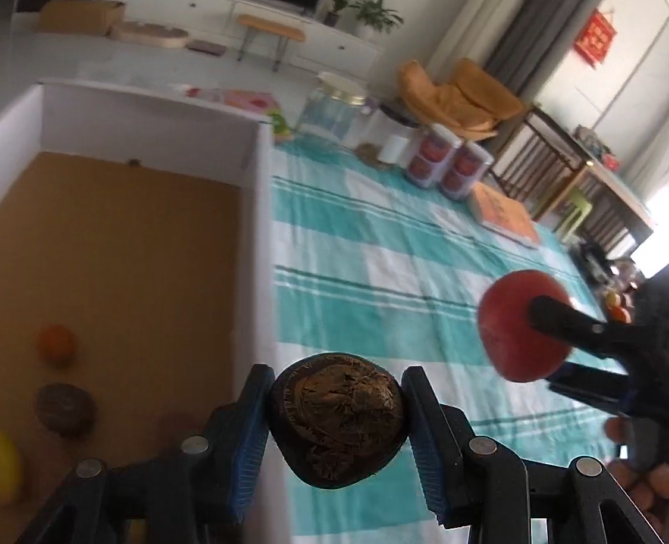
**Estimate the camera's range to the white box located at (263, 220). No need to be exact. Reply in plain English.**
The depth is 29 centimetres.

**I want to know how far the checked tablecloth located at (400, 256) is from the camera. No need to be exact. Reply in plain English.**
52 centimetres.

**Where along the depth axis is the surface at (450, 396), counting from the camera? No need to be exact. Reply in plain English.**
Looks like 39 centimetres.

**which is nearer, the surface at (135, 169) or the surface at (612, 123)
Reply in plain English.**
It's the surface at (135, 169).

**Measure how far the white box located at (263, 220) and the checked tablecloth located at (400, 256) are from each other. No need to be exact. Reply in plain English.**
Just about 27 centimetres.

**If I'm looking through this camera, how far away is the surface at (242, 44)? No need to be exact. Reply in plain English.**
About 230 centimetres.

**Depth reading at the surface at (593, 449)? No need to be exact. Reply in plain English.**
Somewhere near 42 centimetres.

